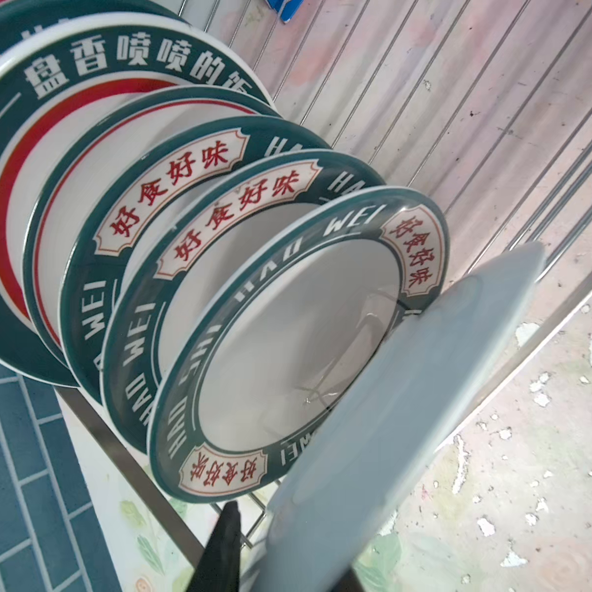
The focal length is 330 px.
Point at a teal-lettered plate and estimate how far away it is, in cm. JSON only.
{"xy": [222, 229], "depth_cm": 13.2}
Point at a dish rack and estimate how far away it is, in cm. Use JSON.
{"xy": [505, 105], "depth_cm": 21.3}
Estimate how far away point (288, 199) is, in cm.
13.7
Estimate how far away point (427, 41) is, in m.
0.228
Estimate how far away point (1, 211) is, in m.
0.146
